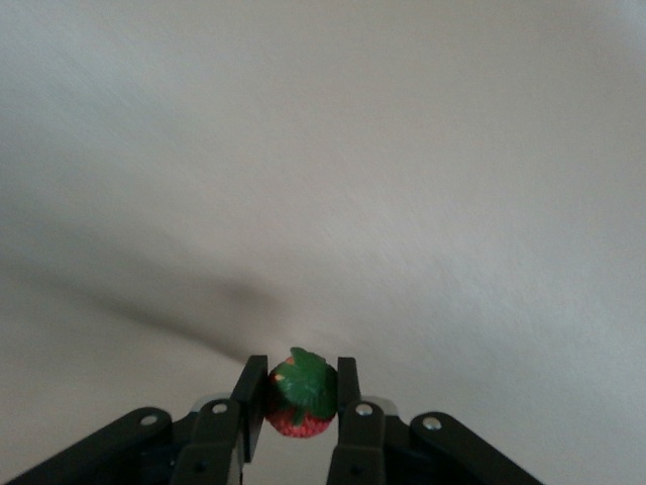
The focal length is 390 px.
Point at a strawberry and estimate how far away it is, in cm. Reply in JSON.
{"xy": [301, 396], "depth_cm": 13.5}
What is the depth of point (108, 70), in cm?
17.6
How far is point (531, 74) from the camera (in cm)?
21.2
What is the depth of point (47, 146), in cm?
17.6
